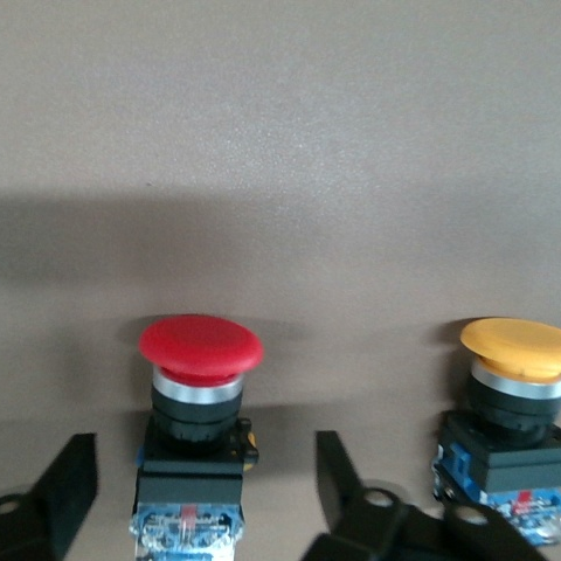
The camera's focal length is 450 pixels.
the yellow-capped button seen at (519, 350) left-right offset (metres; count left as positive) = -0.10
